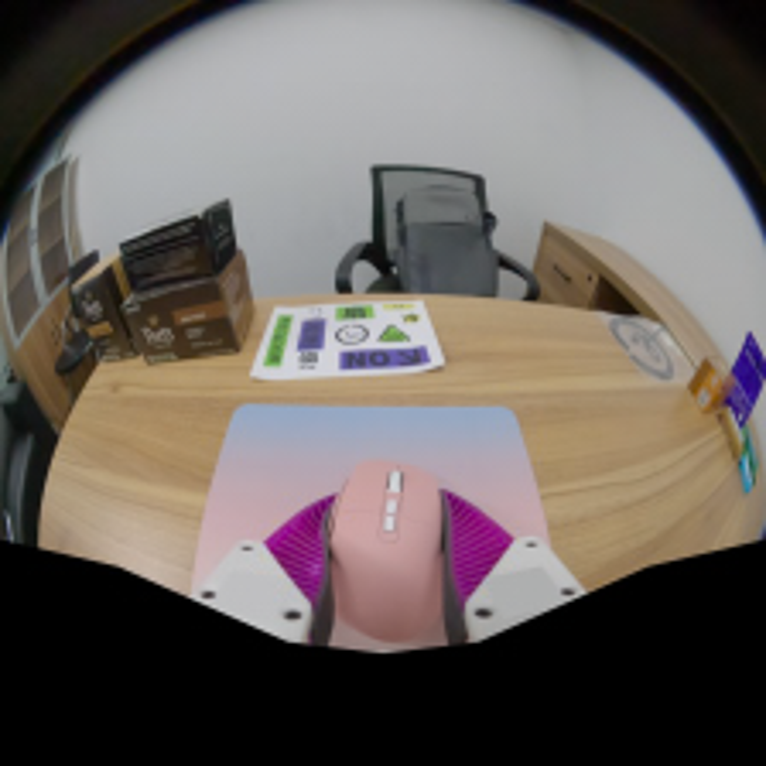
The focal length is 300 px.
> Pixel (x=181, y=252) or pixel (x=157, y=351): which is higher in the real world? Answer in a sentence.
The one that's higher is pixel (x=181, y=252).
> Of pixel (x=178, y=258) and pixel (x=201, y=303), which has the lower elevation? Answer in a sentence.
Of pixel (x=178, y=258) and pixel (x=201, y=303), pixel (x=201, y=303) is lower.
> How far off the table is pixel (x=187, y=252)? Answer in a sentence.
Pixel (x=187, y=252) is 0.131 metres above the table.
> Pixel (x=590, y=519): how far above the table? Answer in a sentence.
Measured up from the table, pixel (x=590, y=519) is at 0.000 metres.
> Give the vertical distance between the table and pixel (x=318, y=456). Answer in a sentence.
Pixel (x=318, y=456) is 0.000 metres above the table.
